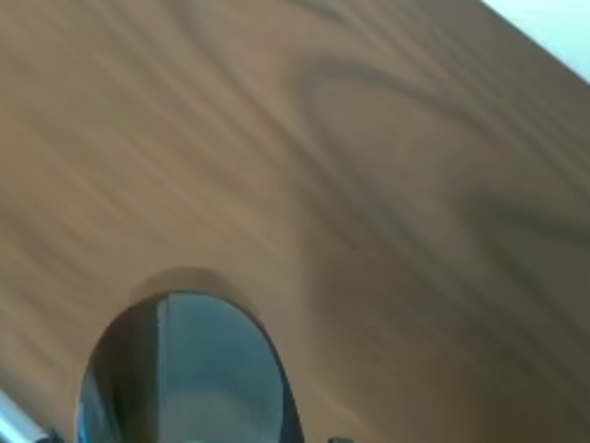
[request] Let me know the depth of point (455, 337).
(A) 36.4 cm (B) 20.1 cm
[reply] A
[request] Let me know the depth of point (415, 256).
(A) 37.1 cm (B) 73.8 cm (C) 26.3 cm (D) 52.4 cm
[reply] A
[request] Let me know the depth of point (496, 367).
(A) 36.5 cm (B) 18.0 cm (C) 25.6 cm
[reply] A
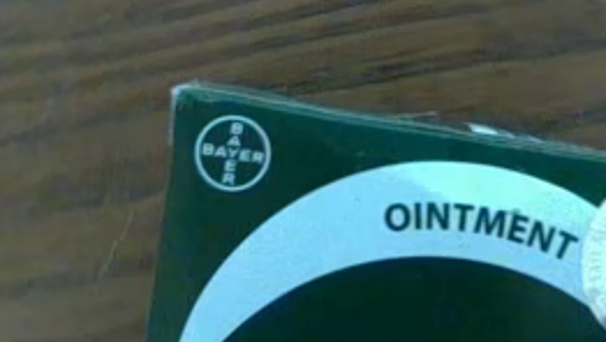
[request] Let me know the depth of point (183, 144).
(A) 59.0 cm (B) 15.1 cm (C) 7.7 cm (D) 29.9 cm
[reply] C
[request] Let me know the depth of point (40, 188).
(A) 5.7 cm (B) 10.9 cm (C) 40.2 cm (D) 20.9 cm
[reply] B
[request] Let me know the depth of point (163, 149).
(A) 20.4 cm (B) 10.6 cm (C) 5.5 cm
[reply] B
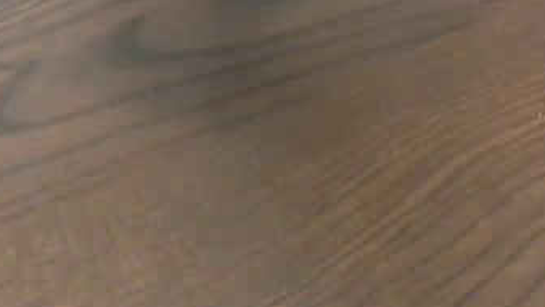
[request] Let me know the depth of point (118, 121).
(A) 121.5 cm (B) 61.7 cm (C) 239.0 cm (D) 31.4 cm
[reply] D
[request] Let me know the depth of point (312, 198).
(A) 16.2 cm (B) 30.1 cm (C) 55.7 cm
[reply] B
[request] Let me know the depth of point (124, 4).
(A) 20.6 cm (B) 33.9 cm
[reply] B
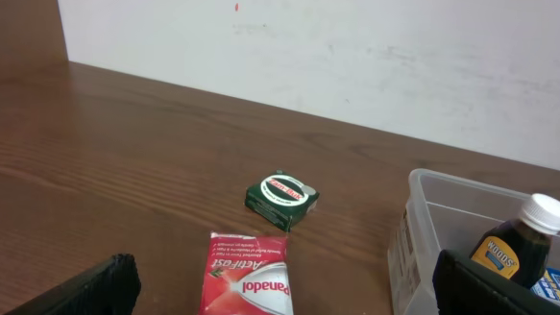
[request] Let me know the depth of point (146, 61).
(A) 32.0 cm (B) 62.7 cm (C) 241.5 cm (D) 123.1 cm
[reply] B
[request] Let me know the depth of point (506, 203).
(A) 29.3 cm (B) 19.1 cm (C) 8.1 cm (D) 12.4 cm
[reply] A
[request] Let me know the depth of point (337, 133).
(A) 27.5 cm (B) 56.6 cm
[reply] B
